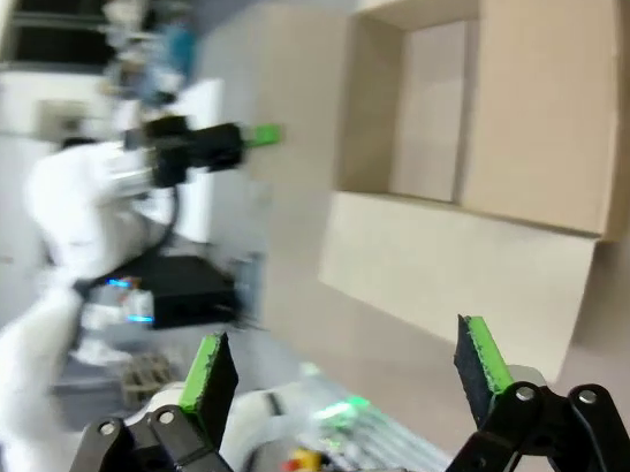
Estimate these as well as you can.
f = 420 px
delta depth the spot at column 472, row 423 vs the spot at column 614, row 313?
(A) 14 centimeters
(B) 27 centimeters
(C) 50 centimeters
A
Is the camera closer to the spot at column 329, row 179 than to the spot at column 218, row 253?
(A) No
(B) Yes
B
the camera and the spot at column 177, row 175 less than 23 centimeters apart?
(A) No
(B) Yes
A
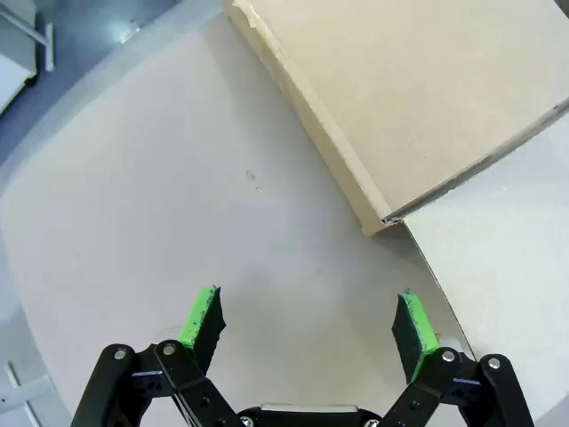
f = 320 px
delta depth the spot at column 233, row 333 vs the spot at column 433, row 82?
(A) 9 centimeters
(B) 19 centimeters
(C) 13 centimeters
C
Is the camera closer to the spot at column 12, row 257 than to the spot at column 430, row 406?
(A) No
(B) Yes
A
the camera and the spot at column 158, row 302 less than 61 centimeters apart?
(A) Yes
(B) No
A
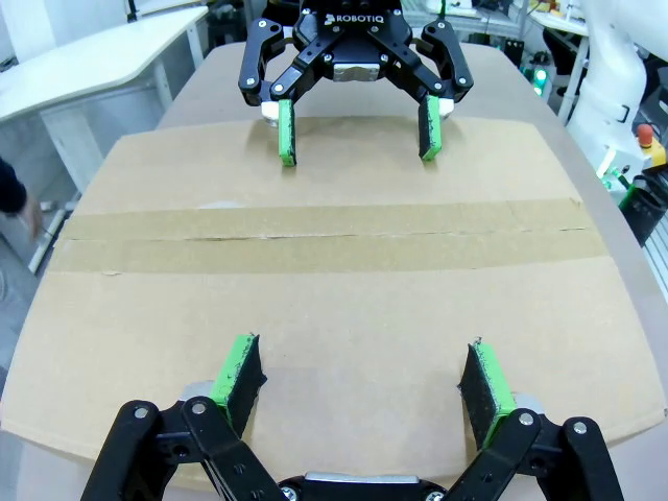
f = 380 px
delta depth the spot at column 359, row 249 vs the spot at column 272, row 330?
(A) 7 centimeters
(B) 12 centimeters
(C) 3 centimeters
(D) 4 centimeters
C
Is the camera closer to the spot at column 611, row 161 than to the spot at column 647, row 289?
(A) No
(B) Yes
A
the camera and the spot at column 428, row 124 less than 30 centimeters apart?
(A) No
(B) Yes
B
